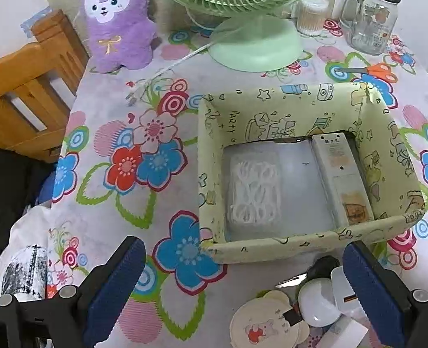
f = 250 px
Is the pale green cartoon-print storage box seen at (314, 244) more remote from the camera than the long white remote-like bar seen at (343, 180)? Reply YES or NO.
NO
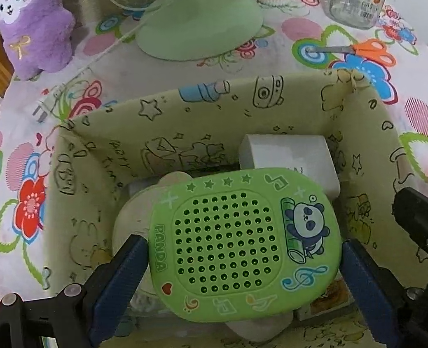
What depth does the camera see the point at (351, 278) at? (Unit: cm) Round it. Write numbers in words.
nine centimetres
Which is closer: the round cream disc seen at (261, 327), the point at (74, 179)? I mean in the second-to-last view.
the round cream disc seen at (261, 327)
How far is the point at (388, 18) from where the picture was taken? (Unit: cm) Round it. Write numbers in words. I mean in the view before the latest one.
thirty centimetres
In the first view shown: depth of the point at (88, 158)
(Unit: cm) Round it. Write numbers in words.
thirty-six centimetres
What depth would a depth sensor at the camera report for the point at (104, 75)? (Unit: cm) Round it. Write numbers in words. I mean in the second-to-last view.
forty-four centimetres
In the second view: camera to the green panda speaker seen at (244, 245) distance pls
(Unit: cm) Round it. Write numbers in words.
eleven centimetres
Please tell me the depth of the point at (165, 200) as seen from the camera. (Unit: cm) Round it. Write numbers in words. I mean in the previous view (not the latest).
thirty-one centimetres
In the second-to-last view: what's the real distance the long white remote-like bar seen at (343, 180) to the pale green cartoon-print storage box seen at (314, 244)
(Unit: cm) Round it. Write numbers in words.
twelve centimetres
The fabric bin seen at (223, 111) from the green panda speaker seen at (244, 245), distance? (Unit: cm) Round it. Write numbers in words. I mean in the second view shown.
seven centimetres
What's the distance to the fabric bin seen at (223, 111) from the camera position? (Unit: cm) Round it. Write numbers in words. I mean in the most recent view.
fourteen centimetres
